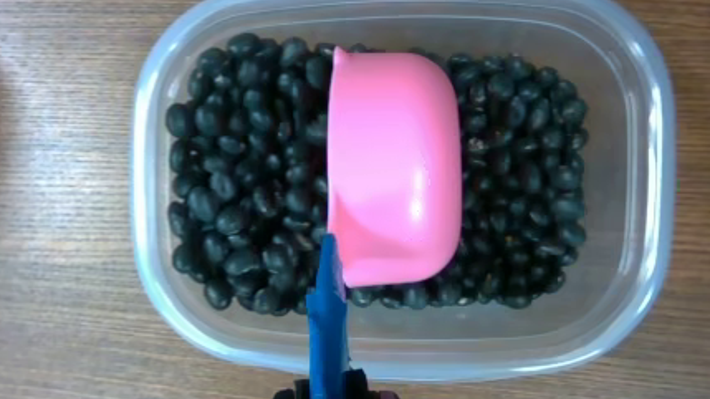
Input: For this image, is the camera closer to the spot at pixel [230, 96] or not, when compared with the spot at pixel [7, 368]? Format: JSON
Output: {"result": true}
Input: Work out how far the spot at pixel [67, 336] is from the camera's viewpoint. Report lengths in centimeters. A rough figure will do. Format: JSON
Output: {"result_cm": 24}
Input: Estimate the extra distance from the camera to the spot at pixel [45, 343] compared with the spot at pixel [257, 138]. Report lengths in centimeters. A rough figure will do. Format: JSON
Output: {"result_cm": 6}
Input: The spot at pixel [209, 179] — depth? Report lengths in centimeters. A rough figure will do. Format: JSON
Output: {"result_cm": 17}
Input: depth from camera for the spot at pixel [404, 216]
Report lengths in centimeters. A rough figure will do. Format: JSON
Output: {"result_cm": 14}
